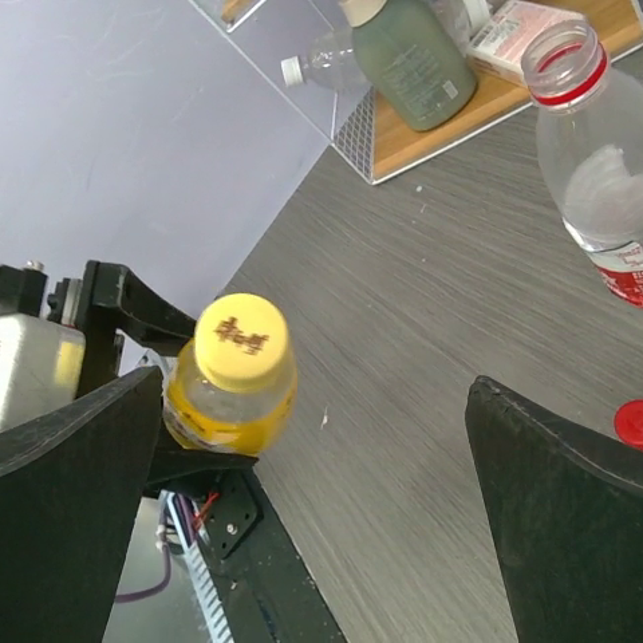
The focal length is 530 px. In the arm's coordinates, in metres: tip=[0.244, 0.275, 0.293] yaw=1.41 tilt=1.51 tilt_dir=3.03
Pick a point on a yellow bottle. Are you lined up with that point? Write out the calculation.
Yellow bottle: at (233, 381)
Spot straight below the gripper: (607, 547)
Gap right in the picture ≈ -0.029 m
Gap up in the picture ≈ 0.009 m
Picture right, in the arm's axes = (cos(yaw), sin(yaw)) = (cos(1.41), sin(1.41)) = (0.160, 0.987)
Picture up, in the arm's axes = (-sin(yaw), cos(yaw)) = (-0.987, 0.160)
Move = gap right × picture right + gap up × picture up = -0.029 × (0.160, 0.987) + 0.009 × (-0.987, 0.160) = (-0.014, -0.027) m
Goal = tip + move = (0.244, 0.275) + (-0.014, -0.027) = (0.230, 0.248) m
Length of the move = √((-0.014)² + (-0.027)²) = 0.030 m
Lined up (within 0.02 m)? 0.030 ≥ 0.02, so no
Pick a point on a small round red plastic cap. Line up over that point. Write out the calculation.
Small round red plastic cap: at (642, 422)
Spot straight below the gripper: (607, 547)
Gap right in the picture ≈ 0.045 m
Gap up in the picture ≈ 0.065 m
Picture right, in the arm's axes = (cos(yaw), sin(yaw)) = (cos(1.41), sin(1.41)) = (0.160, 0.987)
Picture up, in the arm's axes = (-sin(yaw), cos(yaw)) = (-0.987, 0.160)
Move = gap right × picture right + gap up × picture up = 0.045 × (0.160, 0.987) + 0.065 × (-0.987, 0.160) = (-0.057, 0.055) m
Goal = tip + move = (0.244, 0.275) + (-0.057, 0.055) = (0.187, 0.330) m
Length of the move = √((-0.057)² + 0.055²) = 0.079 m
Lined up already (within 0.02 m)? 0.079 ≥ 0.02, so no
